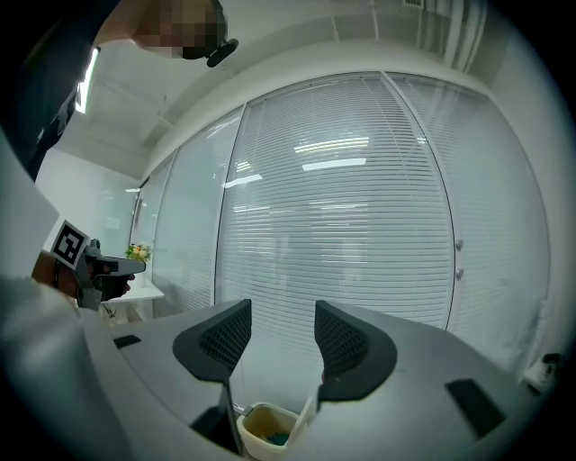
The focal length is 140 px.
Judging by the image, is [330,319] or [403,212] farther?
[403,212]

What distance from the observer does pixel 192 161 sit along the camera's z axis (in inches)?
35.44

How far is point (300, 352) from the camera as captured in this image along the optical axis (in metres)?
0.44

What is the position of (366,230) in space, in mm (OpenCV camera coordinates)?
(261, 4, 416)

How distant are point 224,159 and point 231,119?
0.39 m

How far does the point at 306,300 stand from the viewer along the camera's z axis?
462 mm

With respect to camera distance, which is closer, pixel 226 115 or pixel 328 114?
pixel 328 114

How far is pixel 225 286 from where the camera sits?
61.7cm

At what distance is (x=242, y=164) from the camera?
672 mm

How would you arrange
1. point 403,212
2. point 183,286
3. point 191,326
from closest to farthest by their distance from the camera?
point 191,326
point 403,212
point 183,286

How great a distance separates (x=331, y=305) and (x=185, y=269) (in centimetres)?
98.6

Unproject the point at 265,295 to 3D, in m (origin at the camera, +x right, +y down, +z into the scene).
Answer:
(-0.097, 0.276, 0.530)

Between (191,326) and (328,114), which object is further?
(328,114)

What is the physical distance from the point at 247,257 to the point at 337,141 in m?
0.63

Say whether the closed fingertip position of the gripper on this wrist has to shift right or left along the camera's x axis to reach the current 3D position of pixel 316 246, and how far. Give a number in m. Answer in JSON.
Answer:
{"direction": "right", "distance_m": 0.107}

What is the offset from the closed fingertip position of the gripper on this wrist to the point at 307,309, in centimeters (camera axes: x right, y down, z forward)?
(7.7, 24.0, 34.9)

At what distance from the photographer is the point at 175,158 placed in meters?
1.07

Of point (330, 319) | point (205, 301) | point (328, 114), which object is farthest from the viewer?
point (205, 301)

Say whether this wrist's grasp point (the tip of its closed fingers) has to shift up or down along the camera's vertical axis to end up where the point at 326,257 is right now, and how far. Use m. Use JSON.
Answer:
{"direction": "down", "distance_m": 0.045}

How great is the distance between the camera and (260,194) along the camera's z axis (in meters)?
0.60

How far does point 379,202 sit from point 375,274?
0.24 m

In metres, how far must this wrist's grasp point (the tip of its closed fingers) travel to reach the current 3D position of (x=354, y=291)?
0.40

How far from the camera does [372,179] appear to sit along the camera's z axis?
0.43 metres

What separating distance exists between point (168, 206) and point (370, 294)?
149.1 centimetres

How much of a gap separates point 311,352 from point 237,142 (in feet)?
3.70

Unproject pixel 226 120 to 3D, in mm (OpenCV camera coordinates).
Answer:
(-472, -835, 818)

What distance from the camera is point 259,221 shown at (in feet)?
1.91
